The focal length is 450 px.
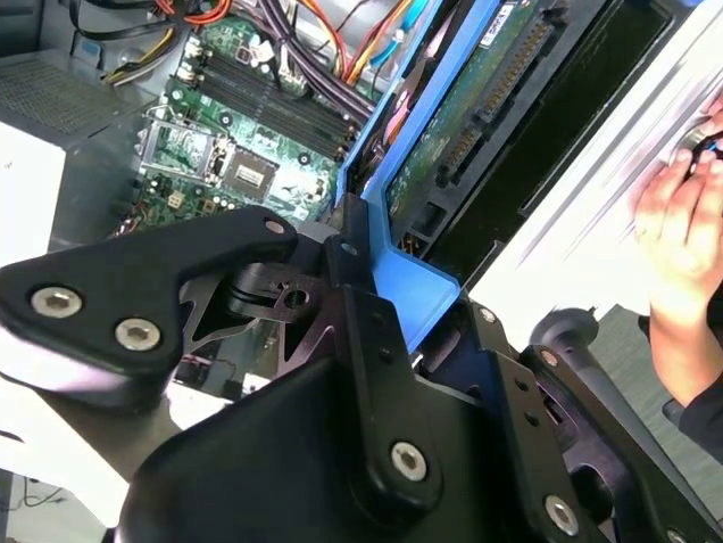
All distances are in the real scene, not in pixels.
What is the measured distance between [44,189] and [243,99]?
6.64 inches

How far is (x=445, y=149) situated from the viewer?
12.3cm

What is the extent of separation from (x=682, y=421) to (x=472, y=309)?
31.33 inches

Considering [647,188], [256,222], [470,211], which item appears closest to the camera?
[256,222]

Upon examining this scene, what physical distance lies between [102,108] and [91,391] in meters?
0.325

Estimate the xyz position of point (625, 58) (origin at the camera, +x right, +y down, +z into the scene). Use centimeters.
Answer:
(6.4, -5.1, 10.7)

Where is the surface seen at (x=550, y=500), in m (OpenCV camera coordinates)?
(0.030, 0.036, 0.070)

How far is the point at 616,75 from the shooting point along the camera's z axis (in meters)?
0.109

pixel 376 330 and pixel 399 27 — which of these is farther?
pixel 399 27

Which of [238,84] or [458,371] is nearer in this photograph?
[458,371]

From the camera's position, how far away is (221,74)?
0.362 meters

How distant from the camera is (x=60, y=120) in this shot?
28.0cm

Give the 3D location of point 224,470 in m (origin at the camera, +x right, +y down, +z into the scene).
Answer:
(-0.018, 0.026, 0.058)

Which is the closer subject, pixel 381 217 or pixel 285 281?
pixel 285 281

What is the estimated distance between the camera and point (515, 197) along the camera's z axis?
126 millimetres

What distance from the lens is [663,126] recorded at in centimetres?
41.5

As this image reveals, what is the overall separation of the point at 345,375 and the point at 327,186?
0.357 metres

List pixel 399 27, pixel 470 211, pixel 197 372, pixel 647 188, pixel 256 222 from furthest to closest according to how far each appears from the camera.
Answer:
pixel 647 188 > pixel 197 372 > pixel 399 27 > pixel 470 211 > pixel 256 222

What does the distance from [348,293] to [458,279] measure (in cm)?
5.3

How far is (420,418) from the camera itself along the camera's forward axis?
0.073 m

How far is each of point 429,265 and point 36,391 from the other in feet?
0.298

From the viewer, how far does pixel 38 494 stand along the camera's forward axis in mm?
1856

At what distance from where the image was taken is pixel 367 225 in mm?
137
